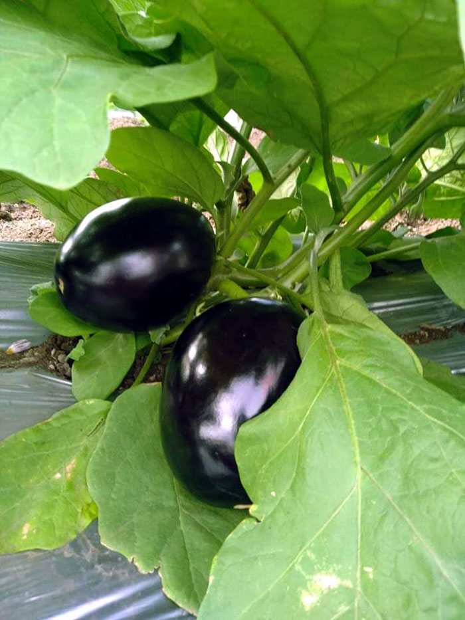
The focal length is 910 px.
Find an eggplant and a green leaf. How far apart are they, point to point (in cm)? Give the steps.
Eggplant: at (134, 264), depth ≈ 70.8 cm
Green leaf: at (153, 502), depth ≈ 67.6 cm
Difference across the image ≈ 17.9 cm
Depth difference = 70.8 − 67.6 = 3.2 cm
Straight-line distance = √(difference across the image² + depth difference²) = √(17.9² + 3.2²) = 18.2 cm
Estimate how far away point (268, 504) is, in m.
0.582
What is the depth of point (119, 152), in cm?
69.6
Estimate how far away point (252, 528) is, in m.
0.578
